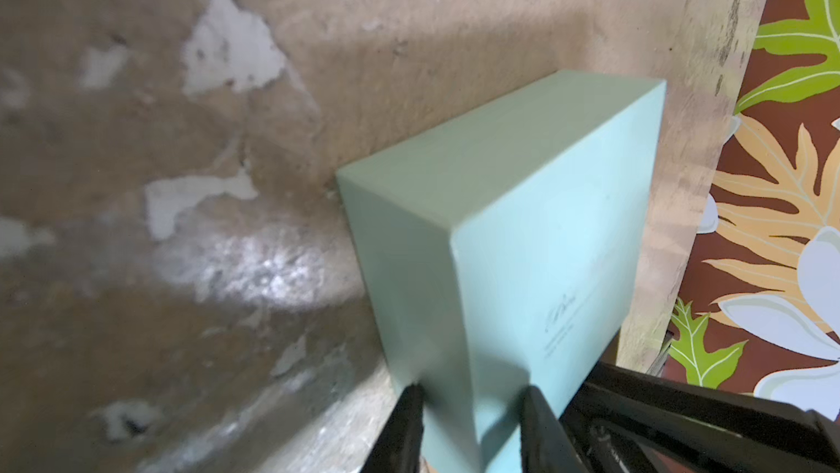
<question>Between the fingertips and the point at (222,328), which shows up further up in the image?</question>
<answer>In the image, the point at (222,328) appears further up.</answer>
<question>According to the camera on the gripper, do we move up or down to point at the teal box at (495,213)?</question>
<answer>Up, in its own frame.</answer>
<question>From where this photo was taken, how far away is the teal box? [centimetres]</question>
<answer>About 6.4 centimetres from the camera.</answer>
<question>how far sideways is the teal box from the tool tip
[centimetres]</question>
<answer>Estimate: 0.4 centimetres right.</answer>
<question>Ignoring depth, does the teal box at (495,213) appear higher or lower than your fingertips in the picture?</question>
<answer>In the picture, the teal box at (495,213) appears higher than the fingertips.</answer>
